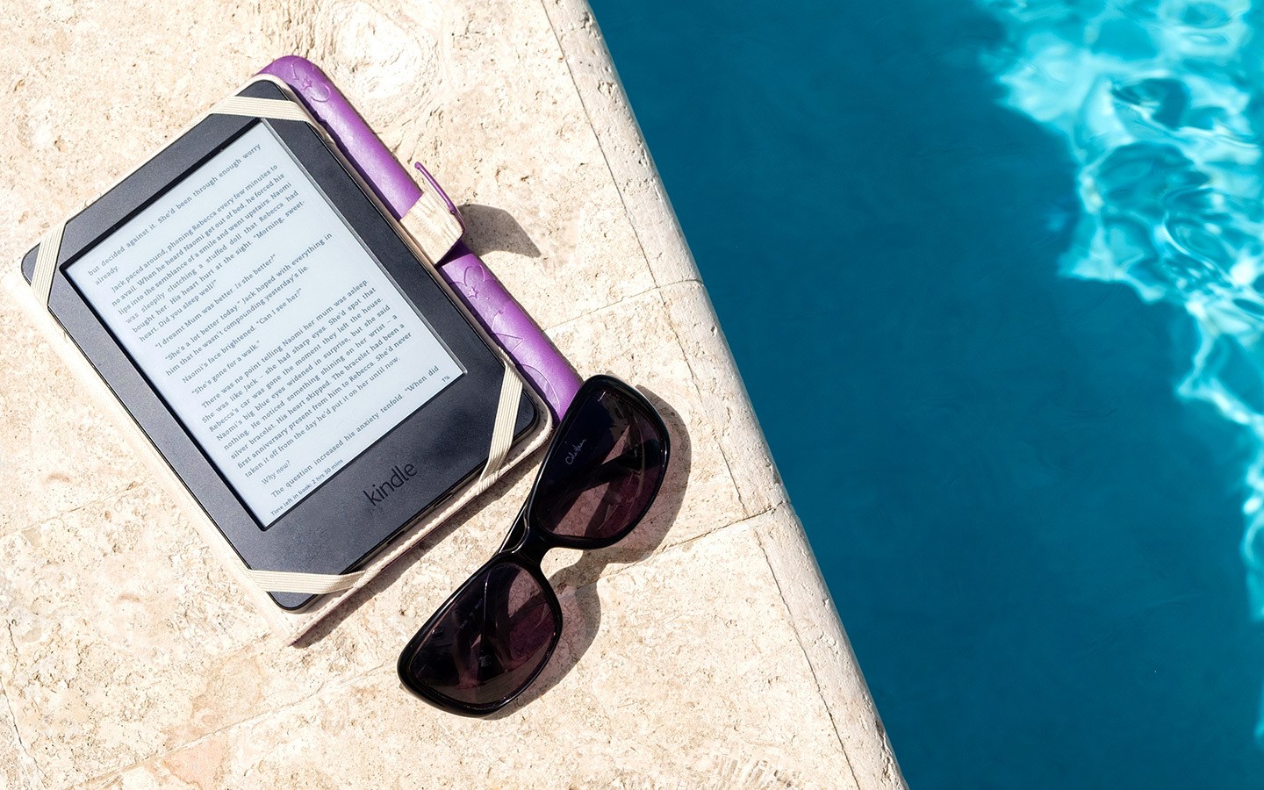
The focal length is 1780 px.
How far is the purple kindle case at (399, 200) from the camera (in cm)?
67.9
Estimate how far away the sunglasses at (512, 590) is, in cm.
67.5
